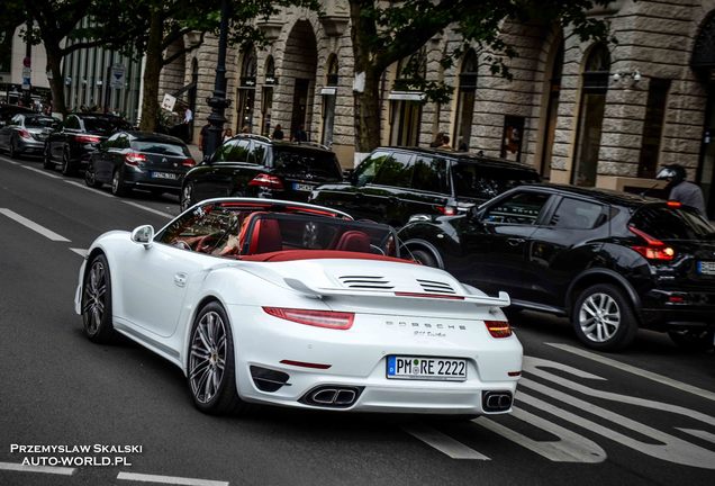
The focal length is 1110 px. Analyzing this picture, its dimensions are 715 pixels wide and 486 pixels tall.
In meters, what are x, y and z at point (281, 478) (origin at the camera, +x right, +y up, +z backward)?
(-0.36, -1.12, -5.28)

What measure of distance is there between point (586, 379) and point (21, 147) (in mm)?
29928

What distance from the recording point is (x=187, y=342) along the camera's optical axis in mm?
6695

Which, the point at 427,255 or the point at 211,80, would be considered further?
the point at 211,80

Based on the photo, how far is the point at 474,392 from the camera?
608cm

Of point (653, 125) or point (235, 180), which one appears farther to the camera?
point (653, 125)

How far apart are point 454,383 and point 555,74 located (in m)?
26.1

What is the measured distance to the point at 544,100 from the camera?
31359 mm

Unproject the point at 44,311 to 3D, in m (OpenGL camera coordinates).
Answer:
(-2.69, -0.58, -9.55)

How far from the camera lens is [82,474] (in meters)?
5.14

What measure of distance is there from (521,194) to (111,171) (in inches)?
607

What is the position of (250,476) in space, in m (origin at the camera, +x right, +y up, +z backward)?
(-0.51, -1.11, -5.28)

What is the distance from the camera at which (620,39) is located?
25906 mm

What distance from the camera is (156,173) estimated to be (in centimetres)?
2489

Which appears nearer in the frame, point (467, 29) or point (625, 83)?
point (467, 29)

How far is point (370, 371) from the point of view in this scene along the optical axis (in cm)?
584

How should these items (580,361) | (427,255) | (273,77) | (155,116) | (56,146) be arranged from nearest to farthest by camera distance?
(580,361)
(427,255)
(56,146)
(155,116)
(273,77)

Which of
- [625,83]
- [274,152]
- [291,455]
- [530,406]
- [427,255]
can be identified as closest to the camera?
[291,455]

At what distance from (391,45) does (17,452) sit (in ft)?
58.7

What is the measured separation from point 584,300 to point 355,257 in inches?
197

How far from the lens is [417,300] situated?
6082 mm

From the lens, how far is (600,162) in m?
26.2

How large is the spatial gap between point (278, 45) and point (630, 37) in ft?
79.8
